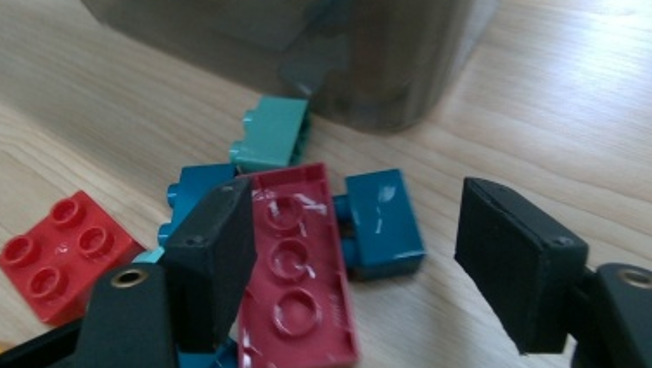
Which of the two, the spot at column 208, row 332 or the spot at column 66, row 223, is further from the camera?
the spot at column 66, row 223

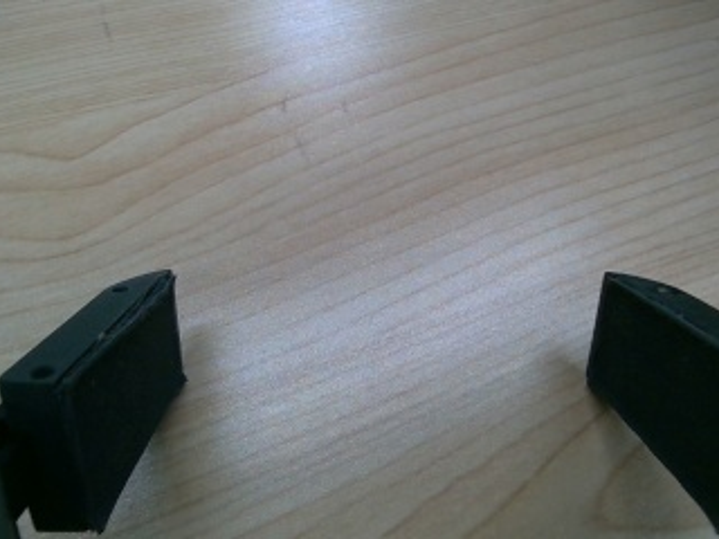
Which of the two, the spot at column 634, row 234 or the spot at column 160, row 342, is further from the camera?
the spot at column 634, row 234

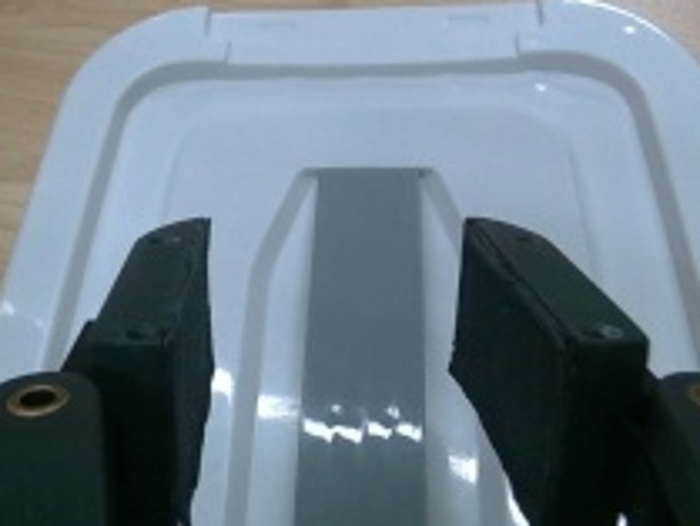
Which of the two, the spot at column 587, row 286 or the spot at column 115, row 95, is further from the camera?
the spot at column 115, row 95

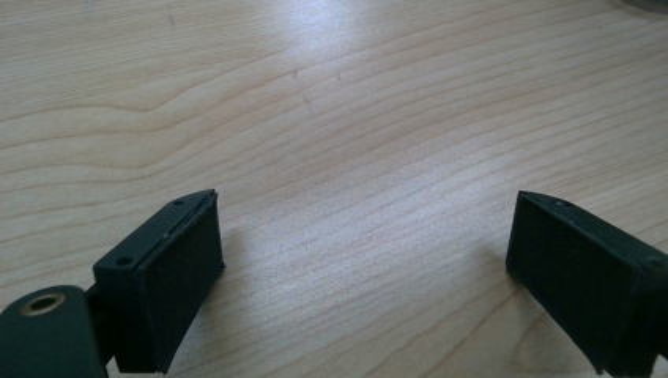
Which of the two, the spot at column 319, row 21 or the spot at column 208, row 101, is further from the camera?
the spot at column 319, row 21

